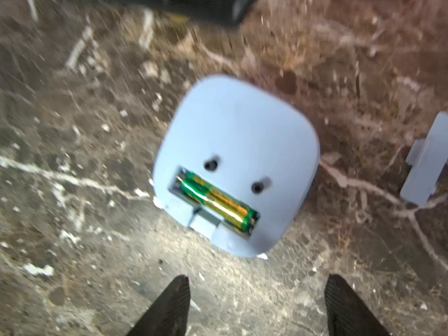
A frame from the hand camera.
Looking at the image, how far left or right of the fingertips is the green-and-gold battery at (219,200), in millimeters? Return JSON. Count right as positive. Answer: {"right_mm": -22}
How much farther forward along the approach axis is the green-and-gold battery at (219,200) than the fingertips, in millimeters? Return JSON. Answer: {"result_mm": 41}
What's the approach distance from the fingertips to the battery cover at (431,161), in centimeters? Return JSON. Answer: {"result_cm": 6.7}
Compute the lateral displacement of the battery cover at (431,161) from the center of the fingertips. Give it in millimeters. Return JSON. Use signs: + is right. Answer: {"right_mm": 113}
